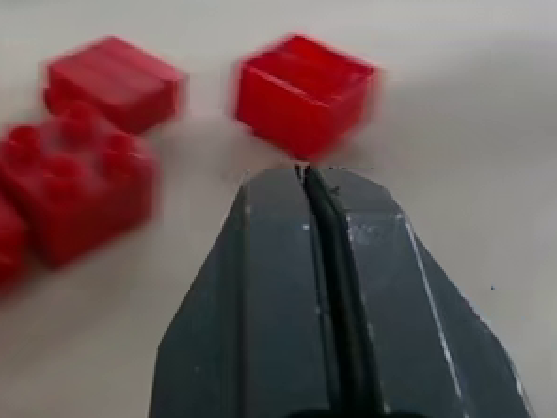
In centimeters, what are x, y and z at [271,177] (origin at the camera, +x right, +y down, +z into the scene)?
(-0.1, -0.4, 8.7)

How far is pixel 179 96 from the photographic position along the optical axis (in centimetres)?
22.3

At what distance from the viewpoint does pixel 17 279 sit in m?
0.168

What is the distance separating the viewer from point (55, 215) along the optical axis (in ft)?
0.530

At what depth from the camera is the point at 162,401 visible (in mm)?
67

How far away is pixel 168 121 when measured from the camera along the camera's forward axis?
8.79 inches

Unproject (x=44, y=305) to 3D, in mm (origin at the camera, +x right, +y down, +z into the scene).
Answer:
(-52, 21, 165)

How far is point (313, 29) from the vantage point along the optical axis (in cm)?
28.9

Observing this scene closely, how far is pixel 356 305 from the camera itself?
68 mm

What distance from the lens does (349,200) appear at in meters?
0.082

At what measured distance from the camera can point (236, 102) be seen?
22.1cm

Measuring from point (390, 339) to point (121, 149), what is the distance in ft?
0.411

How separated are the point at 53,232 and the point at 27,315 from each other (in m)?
0.019

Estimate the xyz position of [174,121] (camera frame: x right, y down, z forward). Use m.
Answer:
(-0.032, -0.027, 0.226)
